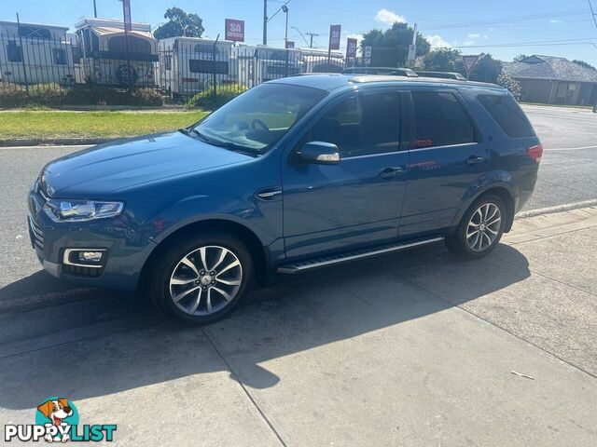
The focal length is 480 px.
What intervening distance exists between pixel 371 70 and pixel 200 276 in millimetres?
3117

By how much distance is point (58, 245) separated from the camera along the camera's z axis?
3.14 m

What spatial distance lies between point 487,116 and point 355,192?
1.89 metres

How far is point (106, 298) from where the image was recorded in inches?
155

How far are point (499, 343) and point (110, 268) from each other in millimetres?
2854

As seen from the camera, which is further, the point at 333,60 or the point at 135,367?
the point at 333,60

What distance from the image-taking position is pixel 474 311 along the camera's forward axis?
4062 mm

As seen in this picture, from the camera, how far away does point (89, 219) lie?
10.2 ft

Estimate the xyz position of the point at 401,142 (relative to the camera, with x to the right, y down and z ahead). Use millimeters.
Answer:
(912, -722, 4234)

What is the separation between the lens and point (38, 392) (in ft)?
9.10

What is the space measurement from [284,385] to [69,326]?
1686 millimetres

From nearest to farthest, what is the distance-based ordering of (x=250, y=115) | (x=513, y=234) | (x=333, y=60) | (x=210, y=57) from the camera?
(x=250, y=115) < (x=513, y=234) < (x=210, y=57) < (x=333, y=60)

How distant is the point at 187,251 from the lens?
3.33m

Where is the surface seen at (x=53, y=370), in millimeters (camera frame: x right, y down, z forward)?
(-1527, 916, 2984)

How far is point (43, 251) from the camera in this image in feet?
10.7

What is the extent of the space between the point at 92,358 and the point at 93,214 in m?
0.94

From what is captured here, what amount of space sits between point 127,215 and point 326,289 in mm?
1926

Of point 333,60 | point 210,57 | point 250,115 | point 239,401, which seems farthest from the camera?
point 333,60

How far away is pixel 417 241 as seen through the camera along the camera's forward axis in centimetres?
458

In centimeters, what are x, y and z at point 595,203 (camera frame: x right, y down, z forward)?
(494, -33, 795)

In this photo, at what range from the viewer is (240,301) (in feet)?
12.1

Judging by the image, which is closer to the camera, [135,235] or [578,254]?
[135,235]

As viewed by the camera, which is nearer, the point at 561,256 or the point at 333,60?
the point at 561,256
